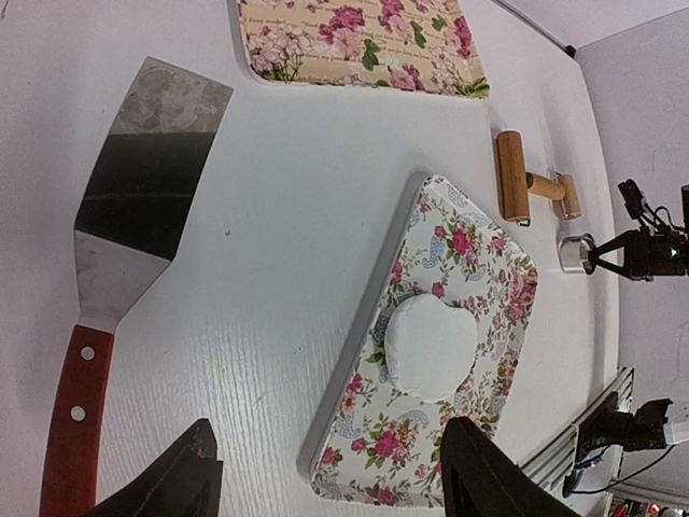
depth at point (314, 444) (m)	0.26
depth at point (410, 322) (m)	0.29
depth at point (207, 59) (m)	0.24
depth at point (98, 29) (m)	0.20
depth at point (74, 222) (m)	0.19
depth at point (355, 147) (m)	0.30
